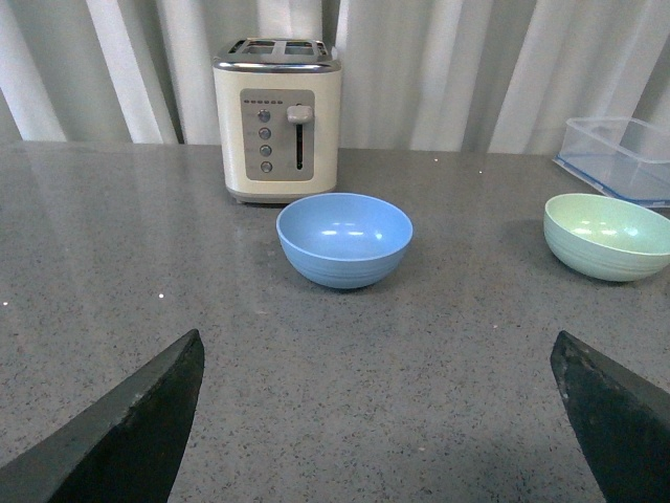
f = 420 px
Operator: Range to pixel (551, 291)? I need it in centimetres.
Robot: 42.5
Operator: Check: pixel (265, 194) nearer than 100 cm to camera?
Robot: Yes
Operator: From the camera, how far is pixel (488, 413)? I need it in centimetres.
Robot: 29.8
